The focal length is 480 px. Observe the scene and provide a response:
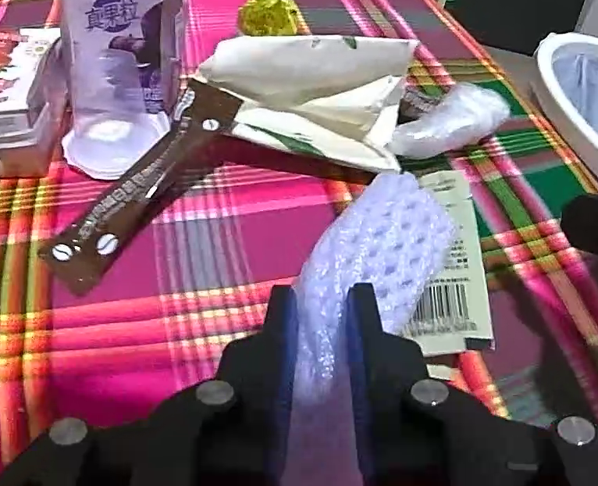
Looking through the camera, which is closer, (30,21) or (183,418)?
(183,418)

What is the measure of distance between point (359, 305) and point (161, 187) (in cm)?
9.4

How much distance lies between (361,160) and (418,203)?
0.165 ft

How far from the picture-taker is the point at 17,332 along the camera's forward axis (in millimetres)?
139

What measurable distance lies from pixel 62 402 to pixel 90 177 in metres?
0.09

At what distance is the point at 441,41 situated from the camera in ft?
0.98

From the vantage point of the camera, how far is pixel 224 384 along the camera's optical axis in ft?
0.27

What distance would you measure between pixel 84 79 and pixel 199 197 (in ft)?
0.26

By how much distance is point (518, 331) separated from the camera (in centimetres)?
16.8

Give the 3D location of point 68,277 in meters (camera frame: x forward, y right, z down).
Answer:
(0.155, -0.081, 0.014)

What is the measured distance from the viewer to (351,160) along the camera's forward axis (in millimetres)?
193

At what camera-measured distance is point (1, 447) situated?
0.12m

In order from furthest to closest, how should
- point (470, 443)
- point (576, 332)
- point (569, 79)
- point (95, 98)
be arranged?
point (569, 79) > point (95, 98) > point (576, 332) > point (470, 443)

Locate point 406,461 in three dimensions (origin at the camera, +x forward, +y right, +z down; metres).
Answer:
(0.069, 0.016, 0.035)

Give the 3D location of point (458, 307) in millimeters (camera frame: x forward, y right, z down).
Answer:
(149, 51, 22)

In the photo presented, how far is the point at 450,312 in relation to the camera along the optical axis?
14.9 centimetres

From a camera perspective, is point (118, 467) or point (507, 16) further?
point (507, 16)

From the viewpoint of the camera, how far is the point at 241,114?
0.620 ft

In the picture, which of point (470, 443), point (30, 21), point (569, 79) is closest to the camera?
point (470, 443)

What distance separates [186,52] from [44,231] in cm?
13.6

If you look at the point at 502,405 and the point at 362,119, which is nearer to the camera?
the point at 502,405

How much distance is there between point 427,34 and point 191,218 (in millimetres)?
223

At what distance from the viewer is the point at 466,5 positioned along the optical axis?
49.60 inches
